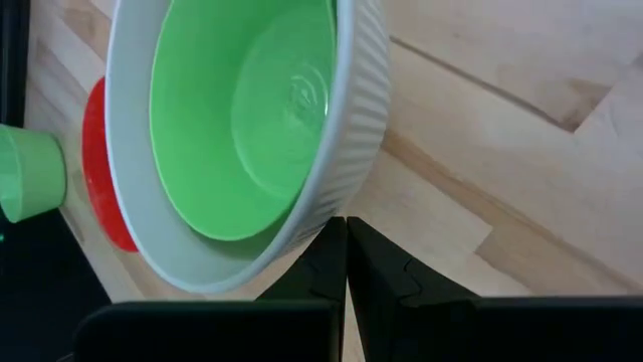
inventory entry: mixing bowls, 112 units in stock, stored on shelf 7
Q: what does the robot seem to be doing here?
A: it seems to be handling or stacking bowls on a wooden surface.
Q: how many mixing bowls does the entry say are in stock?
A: the entry says 112 units are in stock.
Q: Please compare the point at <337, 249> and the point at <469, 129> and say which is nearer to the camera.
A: point at <337, 249>
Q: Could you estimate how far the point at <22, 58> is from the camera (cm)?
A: 43.3
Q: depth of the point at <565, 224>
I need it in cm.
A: 11.6
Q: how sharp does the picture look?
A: a bit soft and blurry
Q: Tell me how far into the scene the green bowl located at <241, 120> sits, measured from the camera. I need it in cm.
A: 16.7
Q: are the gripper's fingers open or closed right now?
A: they look closed, with the tips together.
